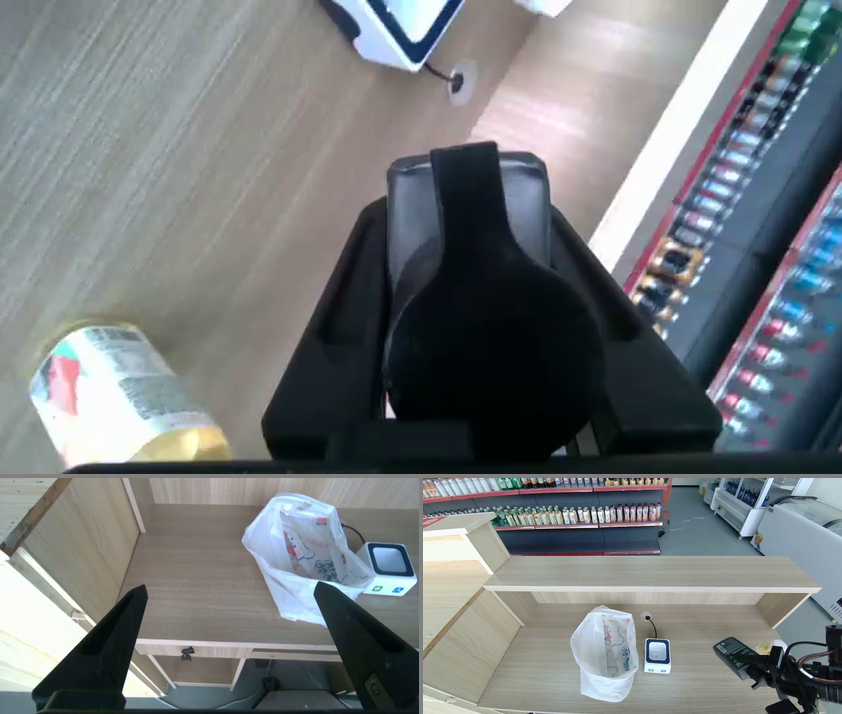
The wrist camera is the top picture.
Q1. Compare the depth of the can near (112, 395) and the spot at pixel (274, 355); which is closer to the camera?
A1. The can near (112, 395)

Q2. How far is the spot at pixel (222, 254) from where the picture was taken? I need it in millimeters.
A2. 371 mm

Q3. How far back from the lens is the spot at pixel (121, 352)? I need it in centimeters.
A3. 27.3 cm

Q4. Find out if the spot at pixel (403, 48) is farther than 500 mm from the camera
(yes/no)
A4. No

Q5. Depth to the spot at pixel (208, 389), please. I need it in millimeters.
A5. 432 mm

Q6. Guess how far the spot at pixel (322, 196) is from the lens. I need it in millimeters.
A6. 431 mm

